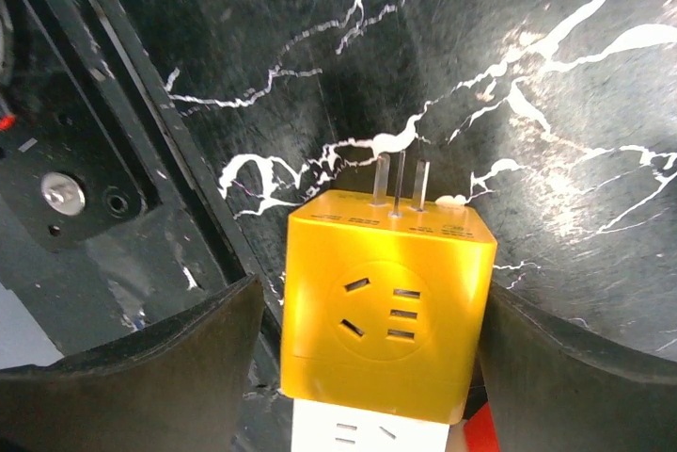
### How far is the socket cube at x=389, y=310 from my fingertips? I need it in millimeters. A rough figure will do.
around 33 mm

